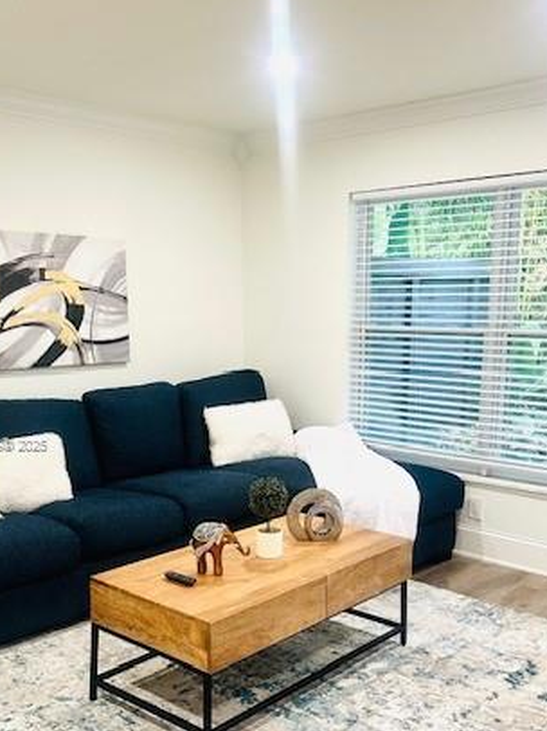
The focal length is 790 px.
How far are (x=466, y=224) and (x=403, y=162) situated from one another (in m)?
0.53

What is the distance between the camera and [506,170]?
423 centimetres

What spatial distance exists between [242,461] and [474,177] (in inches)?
80.1

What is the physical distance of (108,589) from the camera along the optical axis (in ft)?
8.72

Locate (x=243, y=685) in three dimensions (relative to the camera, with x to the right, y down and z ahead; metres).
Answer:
(-0.11, 1.20, 2.85)

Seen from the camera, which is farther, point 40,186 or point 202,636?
point 40,186

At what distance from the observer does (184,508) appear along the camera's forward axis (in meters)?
3.85

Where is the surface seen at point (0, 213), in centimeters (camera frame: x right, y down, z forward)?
(-143, -79, 422)

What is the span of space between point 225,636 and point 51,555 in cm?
118

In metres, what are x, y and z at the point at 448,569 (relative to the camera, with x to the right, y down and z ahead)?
(0.97, 1.12, 4.23)

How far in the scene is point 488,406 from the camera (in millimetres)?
4403

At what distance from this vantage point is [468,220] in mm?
4476

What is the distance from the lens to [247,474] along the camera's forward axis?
14.2ft

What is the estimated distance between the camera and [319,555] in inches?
119

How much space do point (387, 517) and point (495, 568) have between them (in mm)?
743

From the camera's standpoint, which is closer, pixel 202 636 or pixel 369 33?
pixel 202 636

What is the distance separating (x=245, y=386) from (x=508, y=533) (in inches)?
72.8

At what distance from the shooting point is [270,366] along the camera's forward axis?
5421 mm

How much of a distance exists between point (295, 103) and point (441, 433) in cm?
203

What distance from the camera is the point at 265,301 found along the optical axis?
213 inches

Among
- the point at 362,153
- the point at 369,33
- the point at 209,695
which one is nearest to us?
the point at 209,695

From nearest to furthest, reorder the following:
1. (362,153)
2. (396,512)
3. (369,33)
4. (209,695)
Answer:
(209,695)
(369,33)
(396,512)
(362,153)

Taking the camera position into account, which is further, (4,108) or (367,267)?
(367,267)
